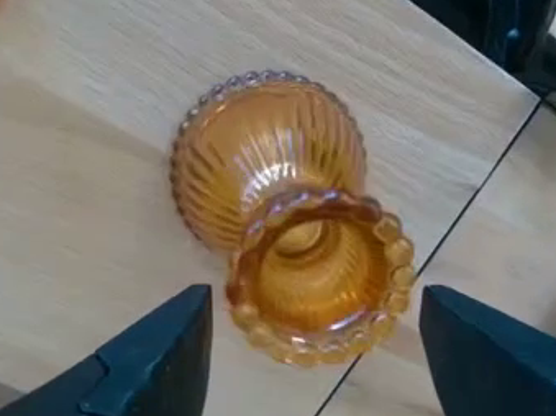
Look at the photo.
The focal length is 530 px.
lens-to-pixel (215, 411) distance:
0.215 meters.
viewer distance to pixel (182, 387):
0.080 meters.
more distant: pixel (40, 13) or pixel (548, 9):
Pixel (548, 9).
